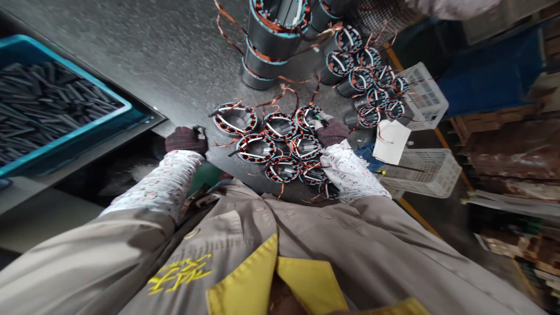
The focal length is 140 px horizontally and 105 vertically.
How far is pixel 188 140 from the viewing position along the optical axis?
0.36 m

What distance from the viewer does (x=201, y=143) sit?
1.256 feet

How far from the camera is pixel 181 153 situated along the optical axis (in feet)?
1.14

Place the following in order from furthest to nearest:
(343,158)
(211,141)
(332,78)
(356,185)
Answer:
1. (332,78)
2. (211,141)
3. (343,158)
4. (356,185)

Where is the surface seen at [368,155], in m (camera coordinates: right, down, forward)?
(0.424, -0.015, 0.639)

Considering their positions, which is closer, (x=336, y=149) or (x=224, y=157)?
(x=336, y=149)

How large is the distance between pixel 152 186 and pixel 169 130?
10.03 inches

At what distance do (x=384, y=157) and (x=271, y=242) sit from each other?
68.3 cm

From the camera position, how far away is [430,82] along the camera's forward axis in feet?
3.74

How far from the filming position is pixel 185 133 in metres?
0.35

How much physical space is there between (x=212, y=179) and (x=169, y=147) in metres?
0.84

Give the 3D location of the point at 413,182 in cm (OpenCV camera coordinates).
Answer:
(108.5, 25.8, 109.7)

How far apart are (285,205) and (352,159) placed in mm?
233

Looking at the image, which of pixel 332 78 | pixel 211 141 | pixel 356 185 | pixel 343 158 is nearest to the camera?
pixel 356 185

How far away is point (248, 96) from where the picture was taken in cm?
45.8

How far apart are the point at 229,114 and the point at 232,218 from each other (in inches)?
15.25

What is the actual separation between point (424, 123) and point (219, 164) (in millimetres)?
1693

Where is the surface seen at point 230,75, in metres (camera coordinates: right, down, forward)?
(-0.151, -0.348, 0.432)

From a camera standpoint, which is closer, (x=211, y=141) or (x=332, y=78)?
(x=211, y=141)

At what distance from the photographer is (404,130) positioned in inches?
25.63

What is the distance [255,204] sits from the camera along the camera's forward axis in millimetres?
309

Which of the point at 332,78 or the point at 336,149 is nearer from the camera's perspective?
the point at 336,149

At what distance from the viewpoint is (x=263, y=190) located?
1.642ft
